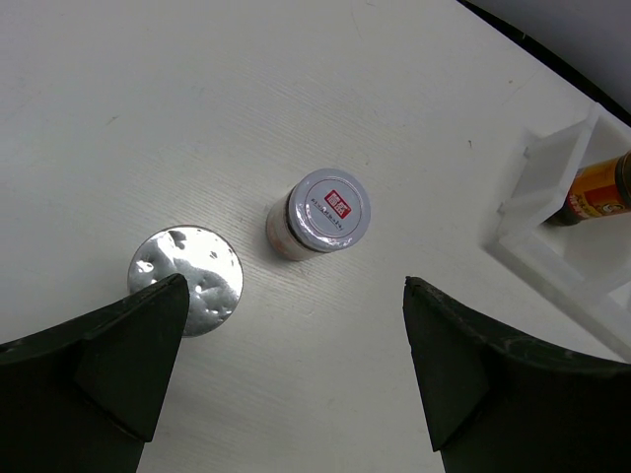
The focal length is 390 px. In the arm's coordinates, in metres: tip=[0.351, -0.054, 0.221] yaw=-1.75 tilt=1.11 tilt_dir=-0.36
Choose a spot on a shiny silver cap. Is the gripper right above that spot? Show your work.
Shiny silver cap: pixel (189, 250)
Going straight down, the gripper lands at: (221, 301)
Error right in the image ≈ -0.036 m
Error up in the image ≈ 0.020 m
Image right, in the arm's axes = (cos(yaw), sin(yaw)) = (cos(-1.75), sin(-1.75)) = (-0.178, -0.984)
Image up, in the arm's axes = (-sin(yaw), cos(yaw)) = (0.984, -0.178)
Move = error right · image right + error up · image up = -0.036 · (-0.178, -0.984) + 0.020 · (0.984, -0.178) = (0.026, 0.032) m
Target = tip + move = (0.351, -0.054) + (0.026, 0.032) = (0.377, -0.022) m
Length of the move = √(0.026² + 0.032²) = 0.041 m
Lined up (within 0.02 m)? 0.041 ≥ 0.02, so no
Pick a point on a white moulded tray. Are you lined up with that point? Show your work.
White moulded tray: pixel (577, 265)
Going straight down, the gripper lands at: (221, 301)
Error right in the image ≈ 0.395 m
Error up in the image ≈ 0.046 m
Image right, in the arm's axes = (cos(yaw), sin(yaw)) = (cos(-1.75), sin(-1.75)) = (-0.178, -0.984)
Image up, in the arm's axes = (-sin(yaw), cos(yaw)) = (0.984, -0.178)
Move = error right · image right + error up · image up = 0.395 · (-0.178, -0.984) + 0.046 · (0.984, -0.178) = (-0.025, -0.397) m
Target = tip + move = (0.351, -0.054) + (-0.025, -0.397) = (0.326, -0.451) m
Length of the move = √((-0.025)² + (-0.397)²) = 0.398 m
Lined up (within 0.02 m)? 0.398 ≥ 0.02, so no
